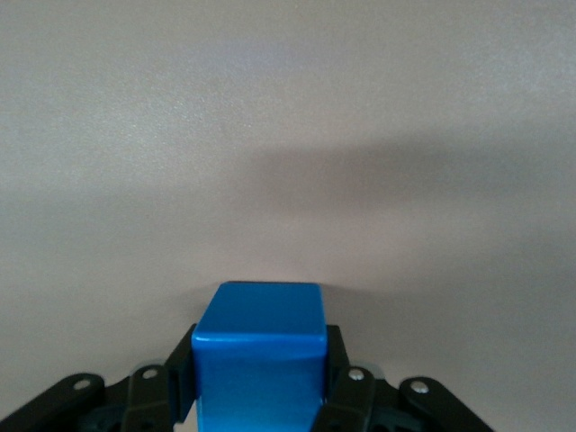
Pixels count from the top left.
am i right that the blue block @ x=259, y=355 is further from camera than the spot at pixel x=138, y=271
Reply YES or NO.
NO
